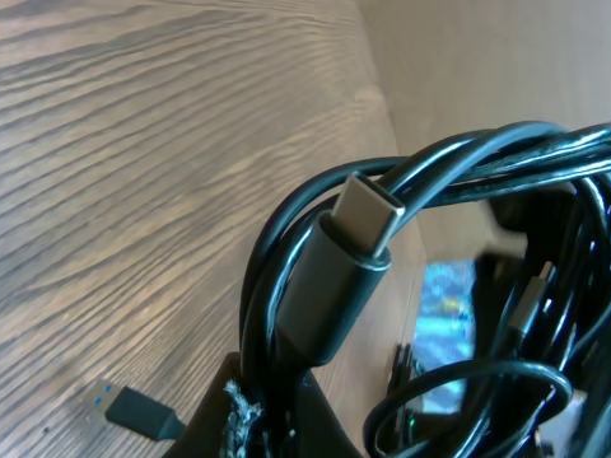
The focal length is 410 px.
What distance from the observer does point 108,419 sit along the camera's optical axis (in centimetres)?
18.5

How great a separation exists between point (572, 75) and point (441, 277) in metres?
0.51

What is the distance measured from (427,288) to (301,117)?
2.442 feet

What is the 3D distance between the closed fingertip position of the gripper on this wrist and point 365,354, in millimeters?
444

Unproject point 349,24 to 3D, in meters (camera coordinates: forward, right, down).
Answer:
(0.733, 0.076, -0.359)

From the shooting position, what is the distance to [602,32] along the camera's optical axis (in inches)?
29.16

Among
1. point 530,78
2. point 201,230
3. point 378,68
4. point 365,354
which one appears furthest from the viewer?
point 378,68

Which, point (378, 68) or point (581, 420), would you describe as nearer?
point (581, 420)

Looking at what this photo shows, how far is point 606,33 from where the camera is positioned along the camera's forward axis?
2.428 ft

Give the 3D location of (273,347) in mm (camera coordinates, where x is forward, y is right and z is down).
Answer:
(86, -7, 25)

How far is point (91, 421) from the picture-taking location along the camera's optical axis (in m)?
0.18

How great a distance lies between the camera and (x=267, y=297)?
0.09m

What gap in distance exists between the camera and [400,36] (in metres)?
0.83

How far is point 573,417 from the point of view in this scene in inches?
6.71

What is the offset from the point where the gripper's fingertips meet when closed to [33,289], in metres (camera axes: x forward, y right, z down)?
(0.070, -0.106, -0.009)

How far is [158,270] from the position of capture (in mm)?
231

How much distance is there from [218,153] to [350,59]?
1.567 feet

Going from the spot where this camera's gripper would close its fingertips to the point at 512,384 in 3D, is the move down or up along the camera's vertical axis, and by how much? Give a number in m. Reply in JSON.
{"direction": "down", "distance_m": 0.020}

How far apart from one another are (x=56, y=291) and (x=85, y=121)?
0.09 metres

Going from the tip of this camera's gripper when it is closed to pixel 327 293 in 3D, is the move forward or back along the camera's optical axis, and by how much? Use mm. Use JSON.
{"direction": "back", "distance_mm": 17}

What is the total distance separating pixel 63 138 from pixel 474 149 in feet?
0.60

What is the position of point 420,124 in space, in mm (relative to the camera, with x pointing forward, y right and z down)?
(892, 241, -221)

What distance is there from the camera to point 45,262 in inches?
6.73

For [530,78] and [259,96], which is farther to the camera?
[530,78]

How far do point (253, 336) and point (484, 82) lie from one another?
0.87 meters

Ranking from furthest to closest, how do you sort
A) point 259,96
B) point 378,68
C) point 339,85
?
1. point 378,68
2. point 339,85
3. point 259,96
